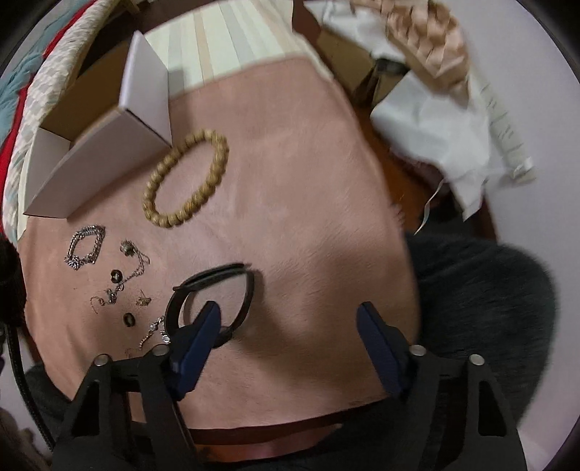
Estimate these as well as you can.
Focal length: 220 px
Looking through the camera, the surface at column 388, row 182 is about 58.0 centimetres away.
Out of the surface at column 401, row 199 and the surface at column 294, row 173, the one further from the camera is the surface at column 401, row 199.
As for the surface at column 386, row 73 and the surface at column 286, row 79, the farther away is the surface at column 386, row 73.
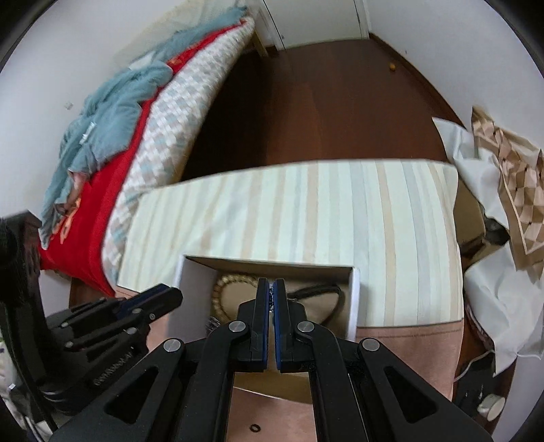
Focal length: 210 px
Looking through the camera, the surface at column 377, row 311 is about 19.1 centimetres away.
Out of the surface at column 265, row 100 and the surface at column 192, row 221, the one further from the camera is the surface at column 265, row 100.
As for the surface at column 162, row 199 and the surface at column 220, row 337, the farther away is the surface at column 162, row 199.
